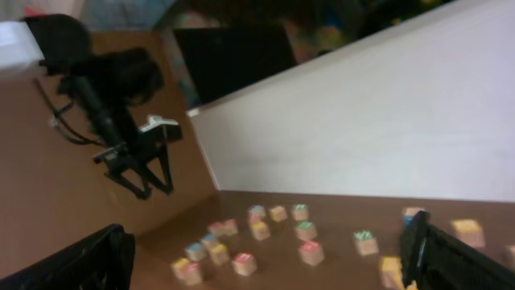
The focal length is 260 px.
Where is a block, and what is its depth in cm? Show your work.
Pixel: (310, 250)
Edges: (300, 256), (322, 250)
Span in pixels = √((322 - 300)² + (256 - 250)²) = 23 px
True span ≈ 4.4 cm
Distance = focal length · true span / span in pixels = 260 · 4.4 / 23 = 49.7 cm
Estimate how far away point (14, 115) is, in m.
0.801
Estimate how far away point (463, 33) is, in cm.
46.1
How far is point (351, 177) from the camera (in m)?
0.710
